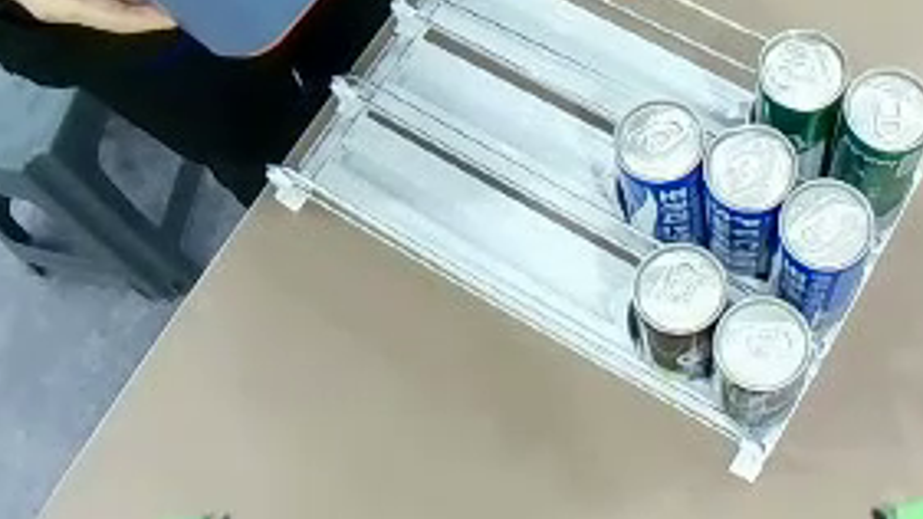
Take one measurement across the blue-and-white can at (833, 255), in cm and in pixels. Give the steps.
Actual span ≈ 4.8 cm
Edge pixels: (778, 243), (865, 262)
Apparent span = √((865 − 778)² + (262 − 243)²) = 89 px
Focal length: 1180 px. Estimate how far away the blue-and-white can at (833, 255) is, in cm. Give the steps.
Depth = focal length × actual span ÷ apparent span = 1180 × 4.8 ÷ 89 = 63.6 cm
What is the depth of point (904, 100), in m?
0.641
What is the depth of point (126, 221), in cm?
157.7
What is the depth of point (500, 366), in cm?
75.4
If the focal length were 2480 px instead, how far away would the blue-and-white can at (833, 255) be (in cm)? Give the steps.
Depth = focal length × actual span ÷ apparent span = 2480 × 4.8 ÷ 89 = 133.8 cm
